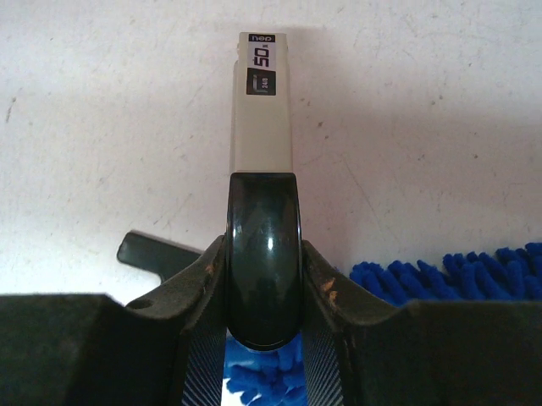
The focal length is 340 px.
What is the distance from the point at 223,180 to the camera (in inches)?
8.83

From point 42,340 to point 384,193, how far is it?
21.2 cm

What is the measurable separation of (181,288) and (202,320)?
0.03m

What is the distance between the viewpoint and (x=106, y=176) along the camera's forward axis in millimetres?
228

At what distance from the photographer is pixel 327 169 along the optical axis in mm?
221

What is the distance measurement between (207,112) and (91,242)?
0.12 m

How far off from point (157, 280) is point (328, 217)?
0.12m

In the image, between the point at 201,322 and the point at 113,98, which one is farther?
the point at 113,98

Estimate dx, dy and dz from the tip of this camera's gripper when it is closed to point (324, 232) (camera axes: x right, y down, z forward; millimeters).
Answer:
(38, -1, 71)

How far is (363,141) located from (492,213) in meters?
0.10

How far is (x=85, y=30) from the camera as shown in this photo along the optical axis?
23.1cm

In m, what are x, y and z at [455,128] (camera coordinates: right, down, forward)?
(0.121, -0.051, 0.218)

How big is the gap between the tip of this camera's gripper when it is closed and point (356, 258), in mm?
93

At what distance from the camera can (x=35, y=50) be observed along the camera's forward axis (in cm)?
23.2

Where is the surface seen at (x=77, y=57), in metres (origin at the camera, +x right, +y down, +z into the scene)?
(-0.134, -0.104, 0.231)

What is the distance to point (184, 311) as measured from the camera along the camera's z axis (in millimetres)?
69

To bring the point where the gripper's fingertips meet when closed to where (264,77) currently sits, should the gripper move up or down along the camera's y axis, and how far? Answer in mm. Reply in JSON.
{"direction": "up", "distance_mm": 75}

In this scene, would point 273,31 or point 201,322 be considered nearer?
point 201,322

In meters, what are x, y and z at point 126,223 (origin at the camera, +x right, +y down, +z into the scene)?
(-0.097, 0.012, 0.226)

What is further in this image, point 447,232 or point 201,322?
point 447,232

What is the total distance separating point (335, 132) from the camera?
0.22 metres

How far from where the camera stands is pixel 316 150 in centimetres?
22.2

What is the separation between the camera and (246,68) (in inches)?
5.95

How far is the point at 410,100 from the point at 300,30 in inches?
3.43

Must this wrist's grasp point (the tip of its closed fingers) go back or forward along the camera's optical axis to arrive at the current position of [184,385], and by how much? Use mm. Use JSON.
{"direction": "back", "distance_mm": 88}
